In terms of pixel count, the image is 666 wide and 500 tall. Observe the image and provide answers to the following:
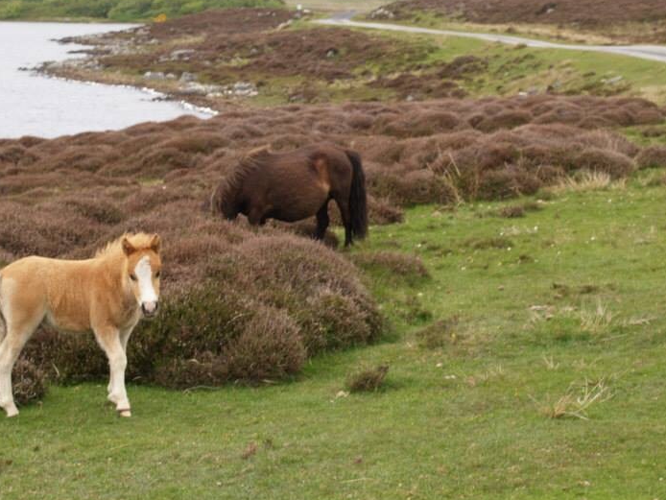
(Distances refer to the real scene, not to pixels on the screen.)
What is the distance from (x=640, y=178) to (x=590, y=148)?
194cm

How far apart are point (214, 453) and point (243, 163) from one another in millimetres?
8448

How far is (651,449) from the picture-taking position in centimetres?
774

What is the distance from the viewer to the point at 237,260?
13.0 metres

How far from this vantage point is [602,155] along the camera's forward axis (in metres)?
23.7

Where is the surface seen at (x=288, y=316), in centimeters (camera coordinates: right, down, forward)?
(-55, 82, 1185)

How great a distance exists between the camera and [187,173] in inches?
1120

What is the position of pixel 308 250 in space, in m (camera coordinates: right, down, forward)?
(-0.36, 0.00, 14.17)

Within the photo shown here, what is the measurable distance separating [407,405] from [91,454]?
3084mm

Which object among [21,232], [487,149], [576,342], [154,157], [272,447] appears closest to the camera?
[272,447]

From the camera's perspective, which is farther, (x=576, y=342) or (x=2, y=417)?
(x=576, y=342)

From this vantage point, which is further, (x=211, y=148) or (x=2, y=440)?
(x=211, y=148)

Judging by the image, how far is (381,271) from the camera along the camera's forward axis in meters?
15.5

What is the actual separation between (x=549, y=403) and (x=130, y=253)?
4.18 metres

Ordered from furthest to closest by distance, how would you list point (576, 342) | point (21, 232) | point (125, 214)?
point (125, 214)
point (21, 232)
point (576, 342)

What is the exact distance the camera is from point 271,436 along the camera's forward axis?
8.79 meters

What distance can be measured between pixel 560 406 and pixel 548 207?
12.3 metres

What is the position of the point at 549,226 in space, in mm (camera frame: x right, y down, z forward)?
(4238, -472, 18728)

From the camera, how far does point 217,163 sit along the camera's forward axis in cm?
2865

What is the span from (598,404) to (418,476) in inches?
89.0

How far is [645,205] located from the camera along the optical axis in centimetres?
1962

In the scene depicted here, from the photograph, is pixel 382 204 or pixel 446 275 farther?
pixel 382 204

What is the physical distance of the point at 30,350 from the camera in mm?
11009
